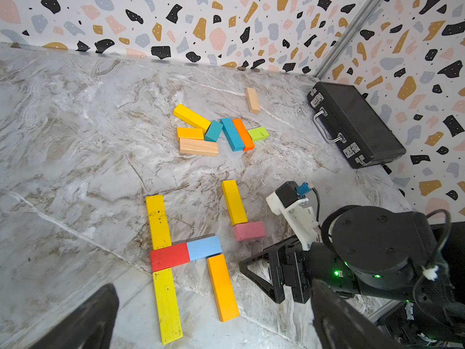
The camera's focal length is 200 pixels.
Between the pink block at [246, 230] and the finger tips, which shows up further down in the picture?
the finger tips

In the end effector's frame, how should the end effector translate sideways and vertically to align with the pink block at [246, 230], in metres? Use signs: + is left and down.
[-0.065, +0.163]

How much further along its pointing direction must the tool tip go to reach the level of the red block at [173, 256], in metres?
0.170

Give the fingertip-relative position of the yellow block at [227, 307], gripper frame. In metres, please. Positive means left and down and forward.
[-0.022, +0.215, +0.128]

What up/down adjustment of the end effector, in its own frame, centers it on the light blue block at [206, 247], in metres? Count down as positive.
+0.162

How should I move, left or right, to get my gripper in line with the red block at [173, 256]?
left

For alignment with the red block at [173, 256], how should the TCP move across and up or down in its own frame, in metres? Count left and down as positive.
[+0.065, +0.157]

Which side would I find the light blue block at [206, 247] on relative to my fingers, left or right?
left

